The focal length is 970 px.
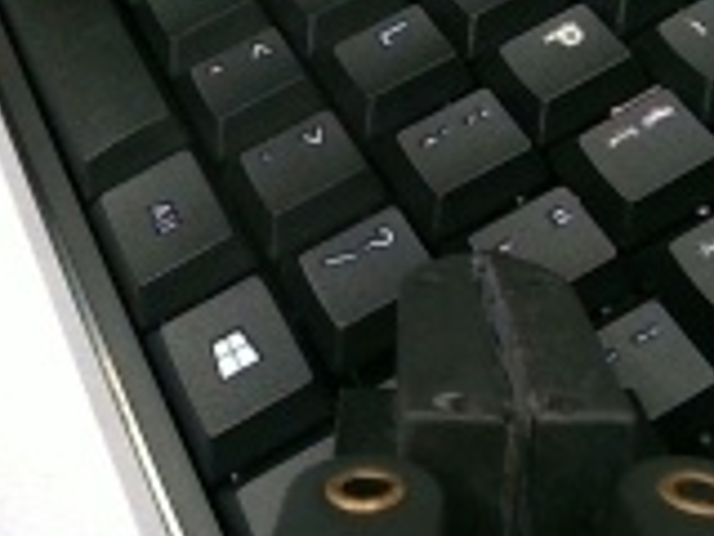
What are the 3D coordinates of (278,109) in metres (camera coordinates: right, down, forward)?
(-0.011, -0.022, 0.137)

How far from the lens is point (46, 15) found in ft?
0.52

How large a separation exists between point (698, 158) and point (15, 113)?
0.10 m

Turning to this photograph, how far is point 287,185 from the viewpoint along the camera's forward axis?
0.422ft

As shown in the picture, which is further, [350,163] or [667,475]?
[350,163]

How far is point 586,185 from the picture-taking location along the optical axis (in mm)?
123

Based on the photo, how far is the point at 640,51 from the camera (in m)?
0.13

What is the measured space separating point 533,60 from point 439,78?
13mm

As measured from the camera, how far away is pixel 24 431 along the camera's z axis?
5.42 inches

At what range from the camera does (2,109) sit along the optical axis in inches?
6.03

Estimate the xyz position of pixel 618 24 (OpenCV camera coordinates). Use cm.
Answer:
(3.7, -3.4, 13.4)

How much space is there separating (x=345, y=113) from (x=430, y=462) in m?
0.08

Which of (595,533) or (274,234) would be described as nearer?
(595,533)

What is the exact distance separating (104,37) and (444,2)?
0.05 metres

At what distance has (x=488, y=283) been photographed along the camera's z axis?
87mm

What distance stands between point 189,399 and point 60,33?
70 millimetres

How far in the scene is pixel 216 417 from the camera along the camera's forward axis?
0.11 m

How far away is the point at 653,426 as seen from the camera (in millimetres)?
103

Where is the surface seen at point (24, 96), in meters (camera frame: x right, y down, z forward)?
(-0.052, -0.027, 0.153)
